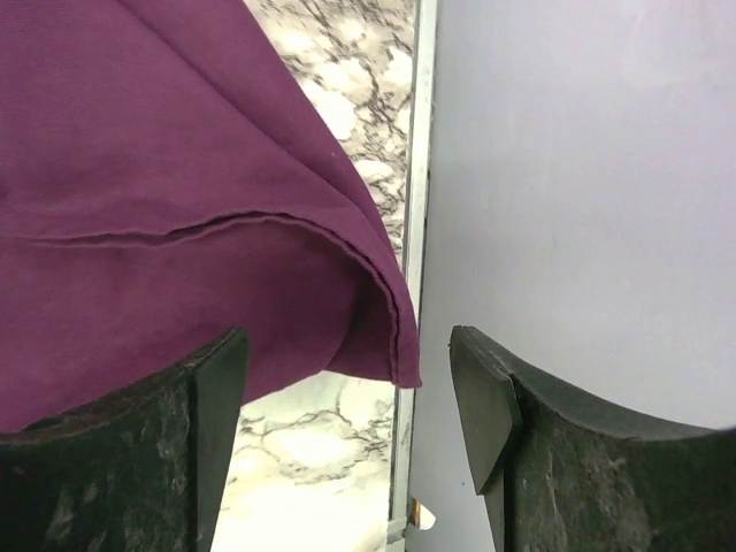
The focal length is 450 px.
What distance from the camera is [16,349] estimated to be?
156mm

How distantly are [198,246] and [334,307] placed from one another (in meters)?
0.064

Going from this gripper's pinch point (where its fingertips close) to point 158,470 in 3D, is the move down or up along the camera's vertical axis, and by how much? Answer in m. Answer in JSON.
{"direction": "down", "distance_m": 0.017}

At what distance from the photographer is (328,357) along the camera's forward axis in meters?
0.210

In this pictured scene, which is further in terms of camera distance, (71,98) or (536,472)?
(71,98)

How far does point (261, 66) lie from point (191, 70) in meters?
0.026

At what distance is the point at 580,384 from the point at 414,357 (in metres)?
0.078

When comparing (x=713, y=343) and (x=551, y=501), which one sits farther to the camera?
(x=713, y=343)

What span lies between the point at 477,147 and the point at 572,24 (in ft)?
0.230

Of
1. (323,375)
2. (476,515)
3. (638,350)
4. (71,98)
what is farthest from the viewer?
(476,515)

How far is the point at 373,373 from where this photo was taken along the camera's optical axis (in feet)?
0.673

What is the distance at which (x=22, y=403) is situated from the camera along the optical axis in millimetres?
158

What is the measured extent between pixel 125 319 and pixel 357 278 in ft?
0.308

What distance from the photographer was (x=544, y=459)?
2.89 inches

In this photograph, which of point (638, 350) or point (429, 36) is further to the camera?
point (429, 36)

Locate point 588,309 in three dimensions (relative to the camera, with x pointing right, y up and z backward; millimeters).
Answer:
(97, -14, -201)

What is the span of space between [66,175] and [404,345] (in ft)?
0.459

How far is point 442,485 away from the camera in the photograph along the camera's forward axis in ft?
0.945

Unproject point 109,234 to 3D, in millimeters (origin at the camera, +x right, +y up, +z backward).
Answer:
(-91, 15, -157)

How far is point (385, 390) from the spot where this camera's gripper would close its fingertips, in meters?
0.120

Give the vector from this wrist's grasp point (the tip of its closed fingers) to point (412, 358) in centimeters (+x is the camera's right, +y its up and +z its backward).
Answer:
(2.5, -1.6, -4.6)

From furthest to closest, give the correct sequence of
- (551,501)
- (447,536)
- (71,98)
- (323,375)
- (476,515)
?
(447,536) → (476,515) → (323,375) → (71,98) → (551,501)

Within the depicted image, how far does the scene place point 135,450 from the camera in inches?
2.92

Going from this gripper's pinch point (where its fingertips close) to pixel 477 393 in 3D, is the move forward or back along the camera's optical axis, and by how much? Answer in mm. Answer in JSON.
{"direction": "back", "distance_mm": 35}

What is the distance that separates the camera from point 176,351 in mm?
181

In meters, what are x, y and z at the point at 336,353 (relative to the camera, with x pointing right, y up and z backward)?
(-0.016, -0.035, -0.213)

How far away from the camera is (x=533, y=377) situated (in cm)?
9.7
